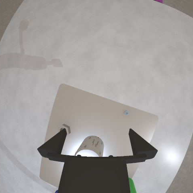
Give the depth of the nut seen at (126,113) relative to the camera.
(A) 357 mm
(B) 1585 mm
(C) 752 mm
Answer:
A
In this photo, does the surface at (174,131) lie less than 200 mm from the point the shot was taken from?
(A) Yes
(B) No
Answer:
B
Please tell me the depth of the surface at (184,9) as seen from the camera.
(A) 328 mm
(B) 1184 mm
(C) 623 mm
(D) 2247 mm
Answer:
B
